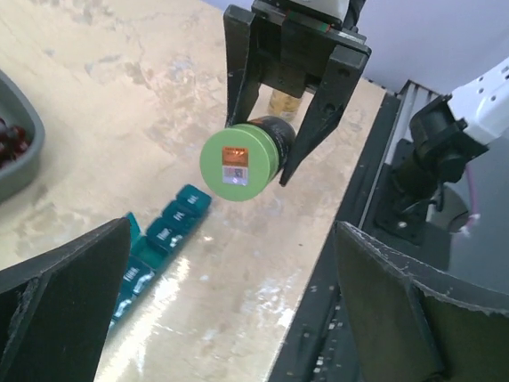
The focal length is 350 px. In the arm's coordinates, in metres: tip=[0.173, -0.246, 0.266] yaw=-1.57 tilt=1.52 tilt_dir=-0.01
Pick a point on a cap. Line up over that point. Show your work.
Cap: at (242, 162)
Where the gripper would land: (190, 353)
Error right in the picture ≈ 0.012 m
Error up in the picture ≈ 0.072 m
Picture right, in the arm's axes = (cos(yaw), sin(yaw)) = (cos(-1.57), sin(-1.57)) = (0.001, -1.000)
Picture up, in the arm's axes = (-sin(yaw), cos(yaw)) = (1.000, 0.001)
Move = error right × picture right + error up × picture up = 0.012 × (0.001, -1.000) + 0.072 × (1.000, 0.001) = (0.072, -0.012) m
New position = tip + move = (0.173, -0.246) + (0.072, -0.012) = (0.245, -0.258) m
Distance to move = √(0.072² + (-0.012)²) = 0.073 m
Already lined up (within 0.02 m)? 0.073 ≥ 0.02, so no
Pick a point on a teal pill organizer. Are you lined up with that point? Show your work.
Teal pill organizer: at (165, 230)
Where the gripper would land: (190, 353)
Error right in the picture ≈ -0.041 m
Error up in the picture ≈ 0.121 m
Picture right, in the arm's axes = (cos(yaw), sin(yaw)) = (cos(-1.57), sin(-1.57)) = (0.001, -1.000)
Picture up, in the arm's axes = (-sin(yaw), cos(yaw)) = (1.000, 0.001)
Move = error right × picture right + error up × picture up = -0.041 × (0.001, -1.000) + 0.121 × (1.000, 0.001) = (0.121, 0.041) m
New position = tip + move = (0.173, -0.246) + (0.121, 0.041) = (0.294, -0.205) m
Distance to move = √(0.121² + 0.041²) = 0.128 m
Lined up (within 0.02 m)? 0.128 ≥ 0.02, so no
